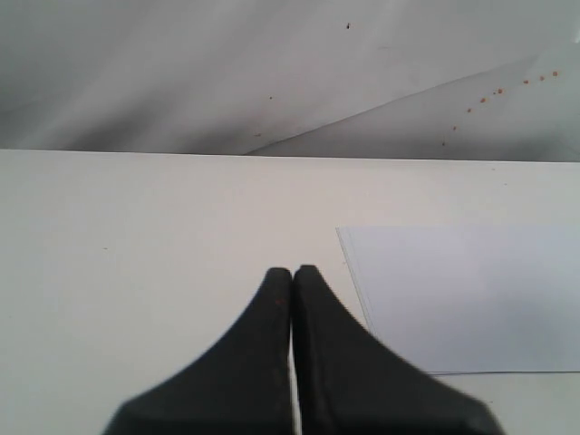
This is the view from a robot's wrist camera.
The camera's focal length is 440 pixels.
Prompt: How much approach distance remains between the fingertips and the paper @ (464, 299)? Reply in plain English.
Response: About 27.5 cm along the axis.

